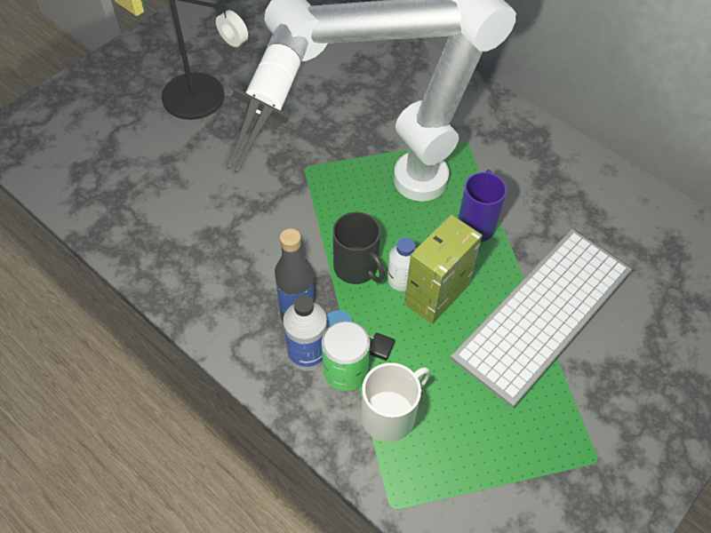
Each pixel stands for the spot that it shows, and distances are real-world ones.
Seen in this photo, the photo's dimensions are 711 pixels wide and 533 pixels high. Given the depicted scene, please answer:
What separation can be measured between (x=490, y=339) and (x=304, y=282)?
0.333 meters

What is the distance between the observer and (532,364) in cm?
126.6

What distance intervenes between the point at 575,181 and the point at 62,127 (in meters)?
1.032

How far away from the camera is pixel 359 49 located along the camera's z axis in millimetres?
1699

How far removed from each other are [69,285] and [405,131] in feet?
4.748

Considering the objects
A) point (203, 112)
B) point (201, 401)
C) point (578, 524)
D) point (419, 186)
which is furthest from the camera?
point (201, 401)

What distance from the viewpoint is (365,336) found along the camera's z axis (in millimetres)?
1186

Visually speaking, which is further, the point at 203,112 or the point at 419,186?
the point at 203,112

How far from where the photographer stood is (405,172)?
4.797 ft

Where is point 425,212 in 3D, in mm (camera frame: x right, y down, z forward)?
(132, -102, 1455)

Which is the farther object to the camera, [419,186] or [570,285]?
[419,186]

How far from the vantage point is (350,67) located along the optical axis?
5.473 ft

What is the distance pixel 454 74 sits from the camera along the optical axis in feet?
4.126

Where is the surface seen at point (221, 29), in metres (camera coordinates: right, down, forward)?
(-0.236, -0.418, 1.358)

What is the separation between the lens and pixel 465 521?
3.754 feet

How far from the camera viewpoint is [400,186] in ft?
4.795

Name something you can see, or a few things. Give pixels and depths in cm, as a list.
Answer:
- bottle (400, 263): 129.5 cm
- mug (391, 399): 124.3 cm

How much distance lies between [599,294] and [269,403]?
1.963 feet
